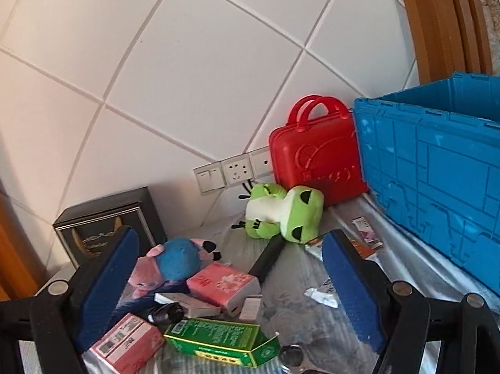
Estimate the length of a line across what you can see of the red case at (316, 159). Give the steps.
Physical span ≈ 29.7 cm
Opposite edges: (302, 98), (327, 205)
Span in the image = √((327 - 302)² + (205 - 98)²) = 110 px
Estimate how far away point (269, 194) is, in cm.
67.9
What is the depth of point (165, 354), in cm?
40.7
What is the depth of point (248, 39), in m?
0.746
